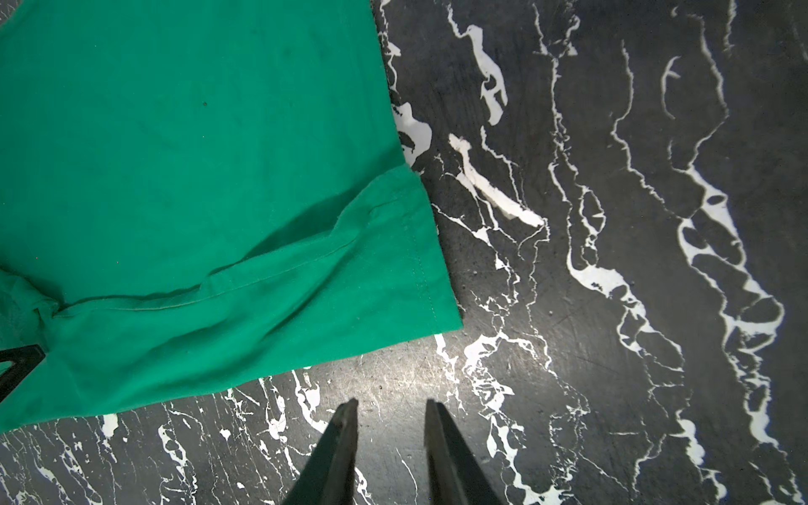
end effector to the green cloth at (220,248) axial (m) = 0.142
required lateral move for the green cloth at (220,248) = left
